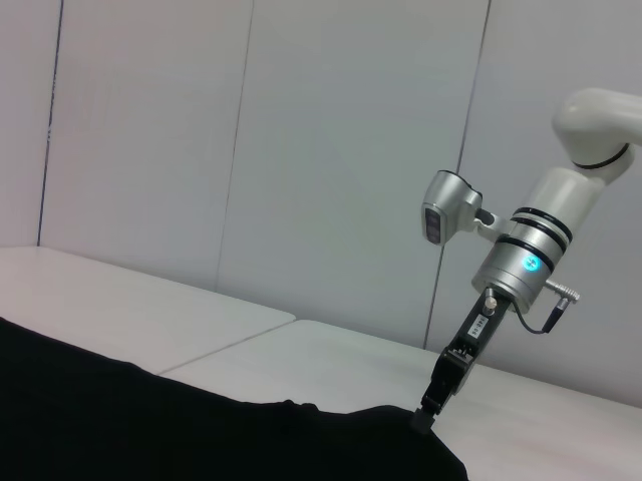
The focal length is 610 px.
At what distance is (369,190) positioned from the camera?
0.90 metres

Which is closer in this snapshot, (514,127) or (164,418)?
(164,418)

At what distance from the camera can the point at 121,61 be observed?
1.02 m

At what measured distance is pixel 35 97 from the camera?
104.1 cm

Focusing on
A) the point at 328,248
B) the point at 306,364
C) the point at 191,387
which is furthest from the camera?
the point at 328,248

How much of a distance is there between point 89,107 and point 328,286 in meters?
0.52

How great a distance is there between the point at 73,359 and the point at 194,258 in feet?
1.31

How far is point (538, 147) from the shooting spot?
2.679ft

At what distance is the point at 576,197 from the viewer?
1.853 ft

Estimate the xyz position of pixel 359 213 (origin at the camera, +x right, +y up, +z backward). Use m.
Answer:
(0.068, 0.044, -0.907)

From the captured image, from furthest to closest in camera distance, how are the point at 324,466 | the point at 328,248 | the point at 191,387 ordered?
the point at 328,248 > the point at 191,387 > the point at 324,466

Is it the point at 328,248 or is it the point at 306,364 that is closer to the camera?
the point at 306,364

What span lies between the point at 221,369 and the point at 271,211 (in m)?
0.34

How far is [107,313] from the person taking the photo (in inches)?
31.62

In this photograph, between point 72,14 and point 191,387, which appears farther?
point 72,14

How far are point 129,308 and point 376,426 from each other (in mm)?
426

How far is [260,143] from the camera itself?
95.2cm

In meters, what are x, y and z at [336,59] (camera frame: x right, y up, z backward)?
(0.033, 0.270, -0.899)

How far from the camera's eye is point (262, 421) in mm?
535

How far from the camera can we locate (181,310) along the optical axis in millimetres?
873

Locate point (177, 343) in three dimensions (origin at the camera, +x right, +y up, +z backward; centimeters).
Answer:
(-16.4, -11.9, -73.2)

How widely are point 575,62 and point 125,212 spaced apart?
0.73 meters

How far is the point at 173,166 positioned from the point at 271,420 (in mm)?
582
